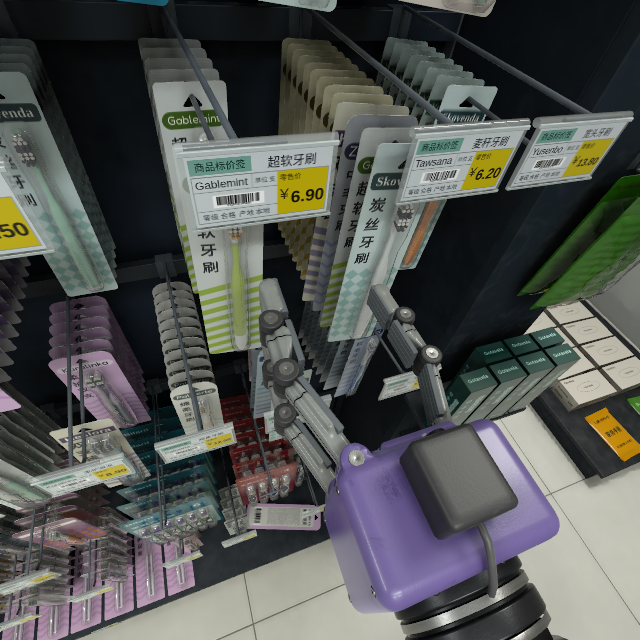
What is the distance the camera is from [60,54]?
382 millimetres

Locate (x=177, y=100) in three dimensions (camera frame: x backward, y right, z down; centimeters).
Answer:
(-30.0, -11.6, -17.9)

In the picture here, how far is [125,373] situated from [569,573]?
1.613 metres

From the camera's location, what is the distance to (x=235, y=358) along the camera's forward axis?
0.901 m

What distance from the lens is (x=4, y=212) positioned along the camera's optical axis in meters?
0.169

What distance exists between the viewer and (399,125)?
0.295 m

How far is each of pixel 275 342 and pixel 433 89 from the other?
0.313 m

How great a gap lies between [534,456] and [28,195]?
1.840 metres

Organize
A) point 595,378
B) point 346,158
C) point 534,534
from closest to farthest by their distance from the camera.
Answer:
1. point 534,534
2. point 346,158
3. point 595,378

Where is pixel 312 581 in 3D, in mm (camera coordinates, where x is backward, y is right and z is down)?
(-1224, -25, 870)

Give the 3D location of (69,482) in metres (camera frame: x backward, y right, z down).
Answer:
(-0.387, -0.264, 0.171)

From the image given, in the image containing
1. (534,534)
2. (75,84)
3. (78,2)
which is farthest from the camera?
(75,84)

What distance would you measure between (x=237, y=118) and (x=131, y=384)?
44.5cm

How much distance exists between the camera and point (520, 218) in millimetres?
438

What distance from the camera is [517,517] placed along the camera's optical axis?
6.22 inches

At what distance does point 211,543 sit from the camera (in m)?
1.157

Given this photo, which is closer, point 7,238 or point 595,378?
point 7,238

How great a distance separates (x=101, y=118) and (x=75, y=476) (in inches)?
15.95

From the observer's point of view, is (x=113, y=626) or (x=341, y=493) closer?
(x=341, y=493)

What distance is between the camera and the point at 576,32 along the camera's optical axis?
33.9cm

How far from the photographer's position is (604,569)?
1322 millimetres

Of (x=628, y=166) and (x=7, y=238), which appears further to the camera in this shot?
(x=628, y=166)

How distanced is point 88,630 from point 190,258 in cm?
118.8
